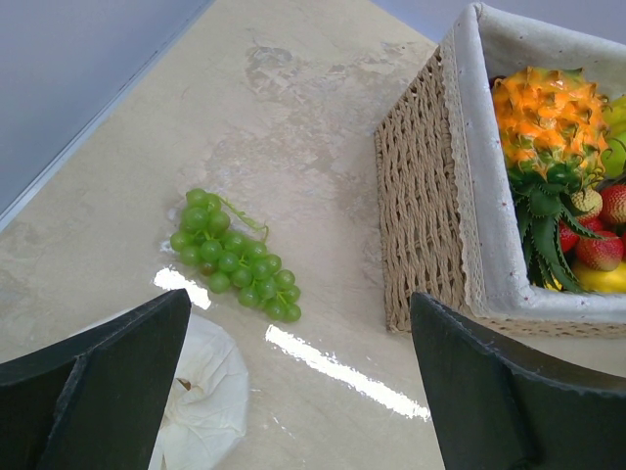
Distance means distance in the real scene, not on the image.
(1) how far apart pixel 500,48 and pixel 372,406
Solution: approx. 35.1 centimetres
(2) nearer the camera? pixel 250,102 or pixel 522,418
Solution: pixel 522,418
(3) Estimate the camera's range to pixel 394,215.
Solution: approx. 39.4 centimetres
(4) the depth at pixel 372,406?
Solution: approx. 36.5 centimetres
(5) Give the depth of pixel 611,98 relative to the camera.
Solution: approx. 39.4 centimetres
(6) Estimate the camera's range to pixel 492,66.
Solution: approx. 35.1 centimetres
